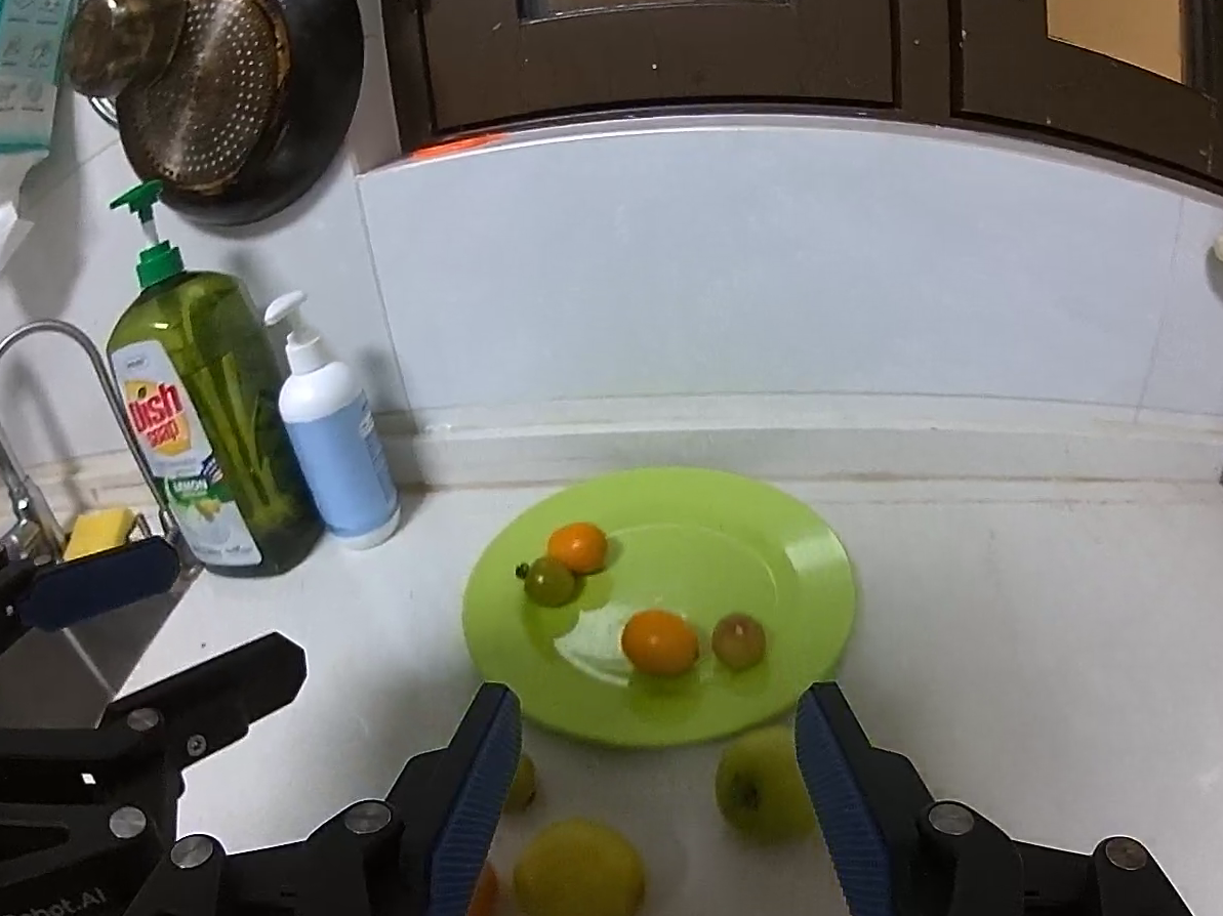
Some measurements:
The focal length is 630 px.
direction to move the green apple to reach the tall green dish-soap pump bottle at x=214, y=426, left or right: left
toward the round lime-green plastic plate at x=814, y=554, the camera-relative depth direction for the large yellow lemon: farther
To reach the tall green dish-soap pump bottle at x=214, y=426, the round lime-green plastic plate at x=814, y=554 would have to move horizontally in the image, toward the left.
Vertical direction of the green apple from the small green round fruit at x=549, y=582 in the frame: down
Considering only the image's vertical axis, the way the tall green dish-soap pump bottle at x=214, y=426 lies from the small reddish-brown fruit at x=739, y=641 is up.
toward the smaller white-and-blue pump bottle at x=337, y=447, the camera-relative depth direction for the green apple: farther
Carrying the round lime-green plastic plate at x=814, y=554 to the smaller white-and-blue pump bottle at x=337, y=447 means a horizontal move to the left in the frame.
